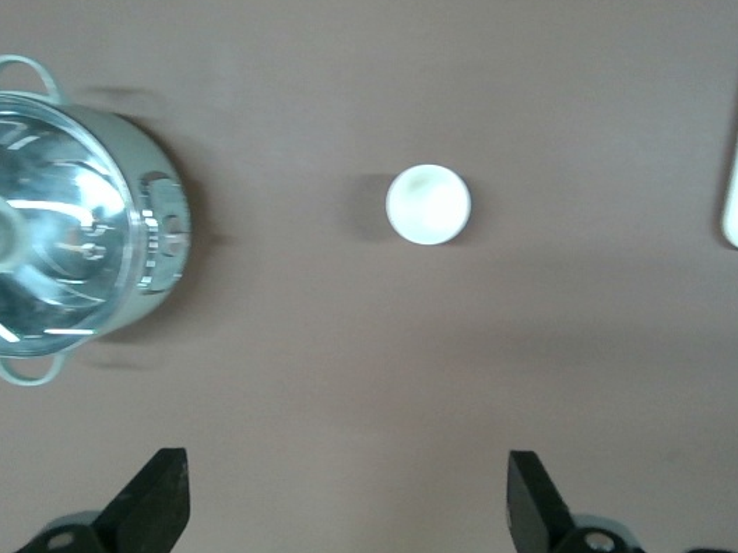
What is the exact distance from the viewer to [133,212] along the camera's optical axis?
494 millimetres

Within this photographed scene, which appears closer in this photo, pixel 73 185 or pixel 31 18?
pixel 73 185

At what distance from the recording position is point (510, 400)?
63.8 centimetres

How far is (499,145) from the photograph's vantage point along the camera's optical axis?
23.30 inches

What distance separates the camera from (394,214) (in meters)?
0.528

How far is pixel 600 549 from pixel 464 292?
52.6cm

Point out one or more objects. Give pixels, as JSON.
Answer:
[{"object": "glass lid", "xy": [49, 243]}]

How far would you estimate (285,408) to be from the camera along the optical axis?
65.6 centimetres

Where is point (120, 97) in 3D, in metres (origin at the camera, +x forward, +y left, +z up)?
(0.607, 0.276, 0.200)

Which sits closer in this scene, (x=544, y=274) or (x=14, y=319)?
(x=14, y=319)

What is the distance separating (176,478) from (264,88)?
1.721 feet

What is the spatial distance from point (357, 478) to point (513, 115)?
1.526 feet

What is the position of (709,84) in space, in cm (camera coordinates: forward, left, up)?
(56.8, -36.6, 20.7)

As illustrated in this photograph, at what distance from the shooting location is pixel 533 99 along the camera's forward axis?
582 millimetres

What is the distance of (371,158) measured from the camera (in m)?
0.602

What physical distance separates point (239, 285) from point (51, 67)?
12.53 inches

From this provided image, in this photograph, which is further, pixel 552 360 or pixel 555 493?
pixel 552 360

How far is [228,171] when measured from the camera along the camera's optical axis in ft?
2.012
